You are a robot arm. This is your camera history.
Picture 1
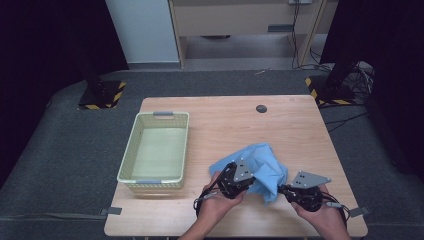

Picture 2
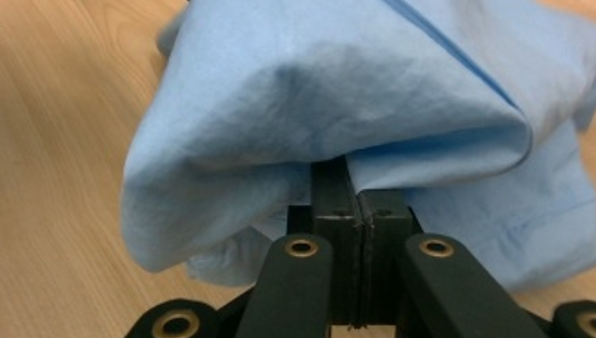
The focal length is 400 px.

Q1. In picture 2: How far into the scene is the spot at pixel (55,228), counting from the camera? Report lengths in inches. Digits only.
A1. 7.4

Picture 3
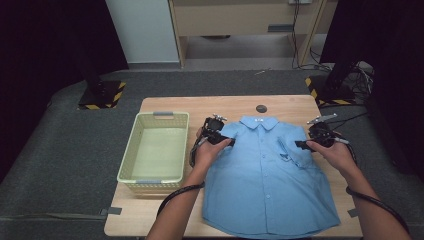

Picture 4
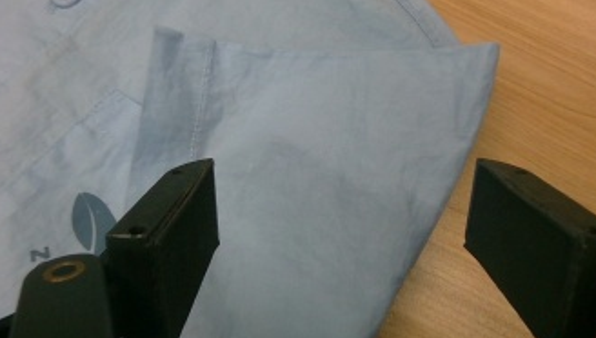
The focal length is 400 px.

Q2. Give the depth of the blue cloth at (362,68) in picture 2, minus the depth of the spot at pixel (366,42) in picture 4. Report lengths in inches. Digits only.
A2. -3.5

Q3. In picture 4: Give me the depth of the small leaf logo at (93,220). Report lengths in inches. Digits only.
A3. 5.7

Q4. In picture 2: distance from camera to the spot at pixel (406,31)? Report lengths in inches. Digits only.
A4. 3.2

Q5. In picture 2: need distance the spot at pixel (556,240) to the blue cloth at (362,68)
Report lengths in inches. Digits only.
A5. 4.5

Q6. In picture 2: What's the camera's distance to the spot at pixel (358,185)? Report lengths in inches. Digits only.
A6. 3.6

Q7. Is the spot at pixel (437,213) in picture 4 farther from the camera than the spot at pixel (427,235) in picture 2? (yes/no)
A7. yes

